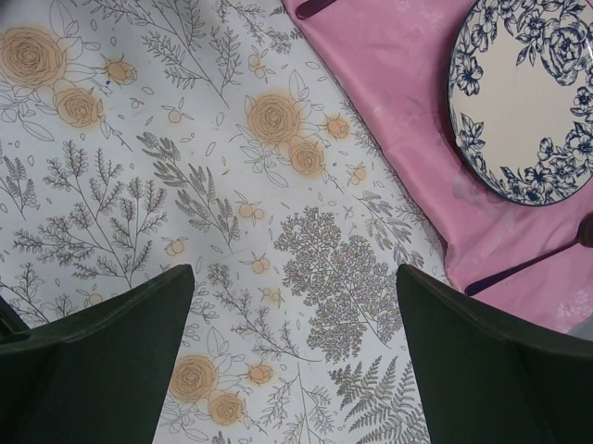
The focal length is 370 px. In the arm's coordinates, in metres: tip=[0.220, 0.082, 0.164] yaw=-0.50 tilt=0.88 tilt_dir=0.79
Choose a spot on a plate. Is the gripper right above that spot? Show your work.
Plate: at (522, 67)
Going straight down, the gripper lands at: (236, 242)
Error right in the picture ≈ 0.279 m
Error up in the picture ≈ 0.167 m
Picture right, in the arm's axes = (cos(yaw), sin(yaw)) = (cos(-0.50), sin(-0.50)) = (0.878, -0.479)
Picture up, in the arm's axes = (-sin(yaw), cos(yaw)) = (0.479, 0.878)
Move = error right * picture right + error up * picture up = 0.279 * (0.878, -0.479) + 0.167 * (0.479, 0.878) = (0.325, 0.013) m
New position = tip + move = (0.220, 0.082) + (0.325, 0.013) = (0.545, 0.095) m
Distance to move = sqrt(0.325^2 + 0.013^2) = 0.325 m
Lined up (within 0.02 m)? 0.325 >= 0.02, so no
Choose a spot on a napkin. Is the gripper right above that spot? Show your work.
Napkin: at (385, 50)
Going straight down, the gripper lands at: (236, 242)
Error right in the picture ≈ 0.130 m
Error up in the picture ≈ 0.165 m
Picture right, in the arm's axes = (cos(yaw), sin(yaw)) = (cos(-0.50), sin(-0.50)) = (0.878, -0.479)
Picture up, in the arm's axes = (-sin(yaw), cos(yaw)) = (0.479, 0.878)
Move = error right * picture right + error up * picture up = 0.130 * (0.878, -0.479) + 0.165 * (0.479, 0.878) = (0.193, 0.083) m
New position = tip + move = (0.220, 0.082) + (0.193, 0.083) = (0.413, 0.165) m
Distance to move = sqrt(0.193^2 + 0.083^2) = 0.210 m
Lined up (within 0.02 m)? 0.210 >= 0.02, so no
